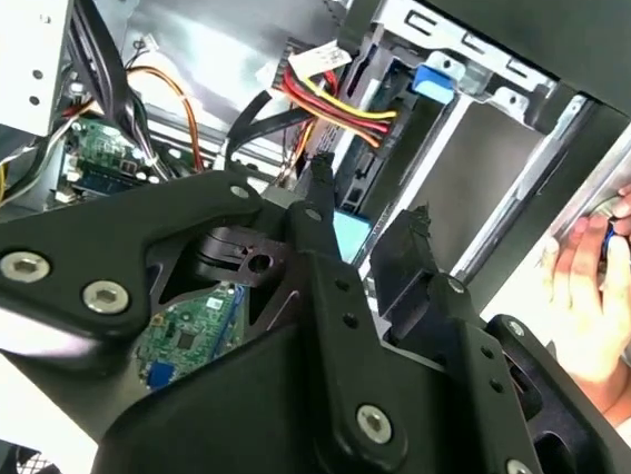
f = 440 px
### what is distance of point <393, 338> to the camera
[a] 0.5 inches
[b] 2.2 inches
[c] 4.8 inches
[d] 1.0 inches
c

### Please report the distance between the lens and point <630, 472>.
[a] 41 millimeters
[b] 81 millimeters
b

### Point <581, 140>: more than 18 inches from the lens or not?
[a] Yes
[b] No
b

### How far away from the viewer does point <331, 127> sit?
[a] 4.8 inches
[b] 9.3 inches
b

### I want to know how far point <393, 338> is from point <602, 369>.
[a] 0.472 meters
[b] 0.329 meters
a

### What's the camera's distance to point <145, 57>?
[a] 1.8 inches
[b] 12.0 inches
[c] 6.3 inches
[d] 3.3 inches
b

